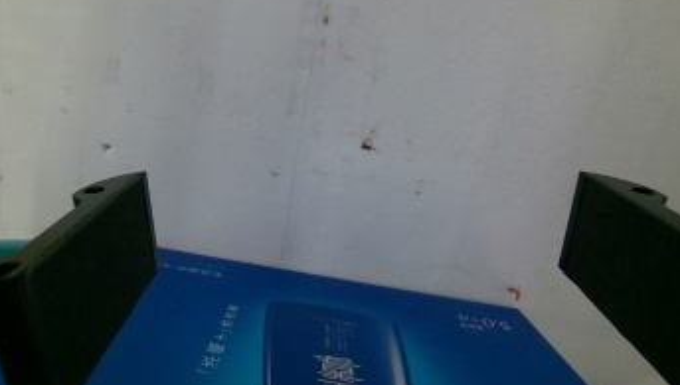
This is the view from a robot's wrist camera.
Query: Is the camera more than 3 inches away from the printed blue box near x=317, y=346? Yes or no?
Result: yes
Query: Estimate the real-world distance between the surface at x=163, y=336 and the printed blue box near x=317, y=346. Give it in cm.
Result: 6.6 centimetres
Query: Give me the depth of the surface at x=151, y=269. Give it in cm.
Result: 9.4 centimetres
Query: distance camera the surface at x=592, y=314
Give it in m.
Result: 0.292 metres
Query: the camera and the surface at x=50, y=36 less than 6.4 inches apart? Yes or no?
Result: no
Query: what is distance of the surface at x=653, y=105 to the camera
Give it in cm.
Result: 26.4 centimetres
